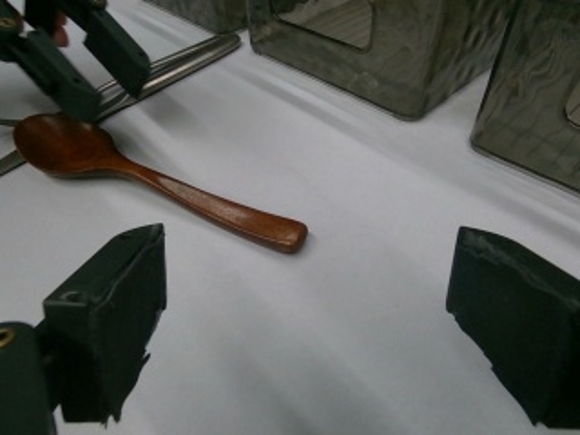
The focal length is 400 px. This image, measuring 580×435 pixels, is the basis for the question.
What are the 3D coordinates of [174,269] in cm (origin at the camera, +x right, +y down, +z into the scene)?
(-5.0, 2.3, 17.0)

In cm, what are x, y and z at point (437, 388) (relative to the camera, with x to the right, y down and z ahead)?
(4.8, 5.6, 13.1)

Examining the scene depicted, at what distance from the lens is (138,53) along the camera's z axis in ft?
0.665

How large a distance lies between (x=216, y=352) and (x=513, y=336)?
0.099 metres

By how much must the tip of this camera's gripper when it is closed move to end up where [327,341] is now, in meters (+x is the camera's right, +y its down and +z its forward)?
(0.011, 0.039, 0.031)

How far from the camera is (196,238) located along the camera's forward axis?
0.180m

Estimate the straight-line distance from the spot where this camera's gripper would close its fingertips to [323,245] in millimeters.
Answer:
62

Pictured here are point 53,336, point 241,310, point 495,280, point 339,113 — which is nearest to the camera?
point 53,336

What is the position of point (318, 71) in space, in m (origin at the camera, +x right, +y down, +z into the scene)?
(0.018, -0.096, 0.260)

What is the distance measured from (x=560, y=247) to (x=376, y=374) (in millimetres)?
95

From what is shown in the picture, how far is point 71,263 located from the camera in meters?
0.175

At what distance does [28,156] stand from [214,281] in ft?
0.435

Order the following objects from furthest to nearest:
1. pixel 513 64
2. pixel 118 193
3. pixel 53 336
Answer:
1. pixel 118 193
2. pixel 513 64
3. pixel 53 336

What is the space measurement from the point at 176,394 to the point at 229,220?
0.076 meters

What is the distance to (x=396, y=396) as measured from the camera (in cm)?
13.0

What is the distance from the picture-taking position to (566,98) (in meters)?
0.169

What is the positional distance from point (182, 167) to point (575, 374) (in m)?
0.189

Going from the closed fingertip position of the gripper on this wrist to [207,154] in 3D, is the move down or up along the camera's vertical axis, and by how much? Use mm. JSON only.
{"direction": "up", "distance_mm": 42}

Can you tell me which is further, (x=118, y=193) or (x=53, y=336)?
(x=118, y=193)

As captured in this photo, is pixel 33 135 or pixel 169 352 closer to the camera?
pixel 169 352

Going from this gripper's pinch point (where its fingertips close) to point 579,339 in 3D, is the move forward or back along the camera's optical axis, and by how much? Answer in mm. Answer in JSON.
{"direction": "back", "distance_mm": 47}

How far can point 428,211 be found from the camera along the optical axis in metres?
0.182

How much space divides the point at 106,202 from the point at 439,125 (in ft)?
0.609

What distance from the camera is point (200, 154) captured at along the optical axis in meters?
0.221

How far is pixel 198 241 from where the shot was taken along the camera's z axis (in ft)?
0.588

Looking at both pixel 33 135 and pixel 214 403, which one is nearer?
pixel 214 403

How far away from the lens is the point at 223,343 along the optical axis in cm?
14.6
